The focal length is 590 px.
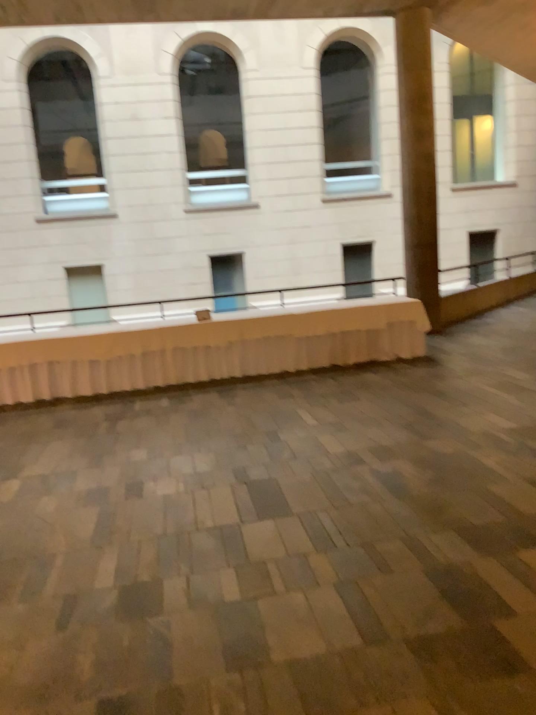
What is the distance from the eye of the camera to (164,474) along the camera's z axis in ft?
14.2

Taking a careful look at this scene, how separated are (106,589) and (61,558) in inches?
19.4

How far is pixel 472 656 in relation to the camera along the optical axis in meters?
2.19

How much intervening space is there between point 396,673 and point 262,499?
1.71 meters

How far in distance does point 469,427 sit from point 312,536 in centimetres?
212

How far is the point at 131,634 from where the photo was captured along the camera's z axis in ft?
8.22

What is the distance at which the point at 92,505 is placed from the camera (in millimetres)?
3898

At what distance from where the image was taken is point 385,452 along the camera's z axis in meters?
4.42

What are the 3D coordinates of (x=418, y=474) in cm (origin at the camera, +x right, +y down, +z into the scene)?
(101, 83, 394)

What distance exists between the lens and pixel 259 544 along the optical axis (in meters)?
3.19

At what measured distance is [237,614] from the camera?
2.57 metres

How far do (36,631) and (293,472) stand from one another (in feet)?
6.67

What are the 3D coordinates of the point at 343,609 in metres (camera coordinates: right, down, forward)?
(0.33, 1.11, 2.55)

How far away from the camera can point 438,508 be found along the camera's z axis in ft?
11.3

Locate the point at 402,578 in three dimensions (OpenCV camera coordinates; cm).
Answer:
(63, 106, 275)

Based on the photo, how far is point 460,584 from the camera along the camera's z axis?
2.67m
